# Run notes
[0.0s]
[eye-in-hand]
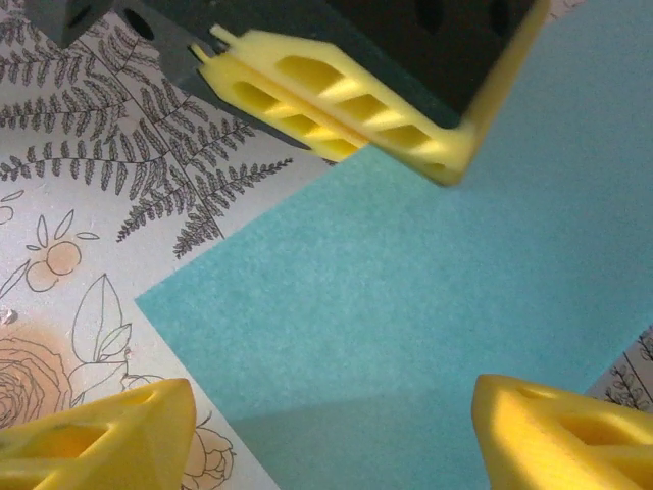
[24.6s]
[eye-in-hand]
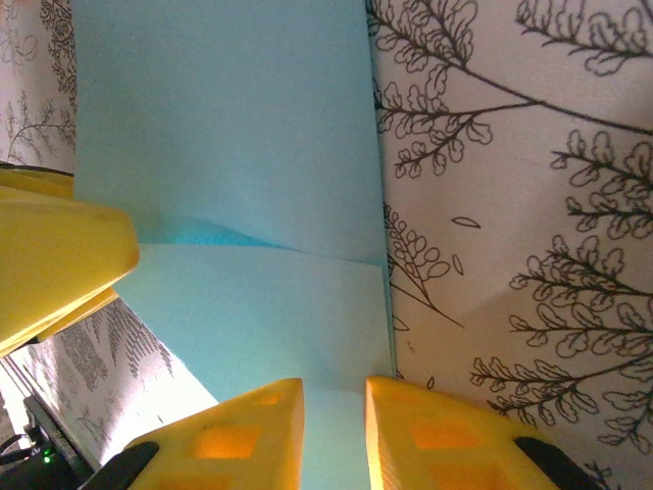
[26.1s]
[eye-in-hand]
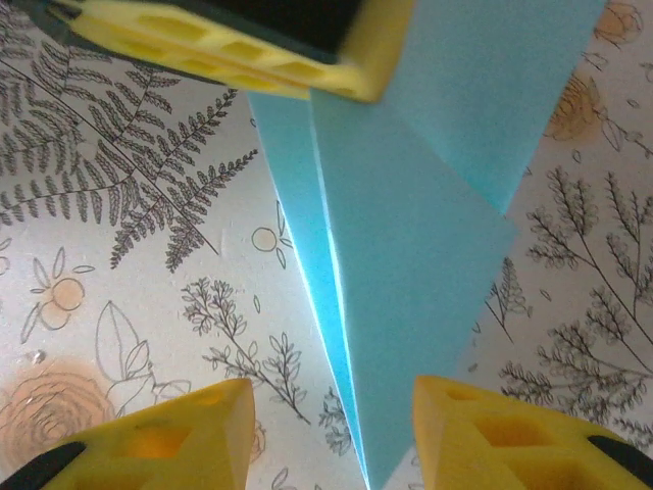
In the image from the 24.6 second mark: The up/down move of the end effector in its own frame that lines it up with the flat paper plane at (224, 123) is 5.8 cm up.
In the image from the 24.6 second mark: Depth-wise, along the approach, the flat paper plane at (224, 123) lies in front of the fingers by 2.9 cm.
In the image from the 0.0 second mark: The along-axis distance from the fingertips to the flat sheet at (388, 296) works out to 1.5 cm.
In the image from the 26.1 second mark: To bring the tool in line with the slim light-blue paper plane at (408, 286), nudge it right.
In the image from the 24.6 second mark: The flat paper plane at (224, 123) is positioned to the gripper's left.
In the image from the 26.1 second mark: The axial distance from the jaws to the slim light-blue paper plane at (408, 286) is 3.7 cm.
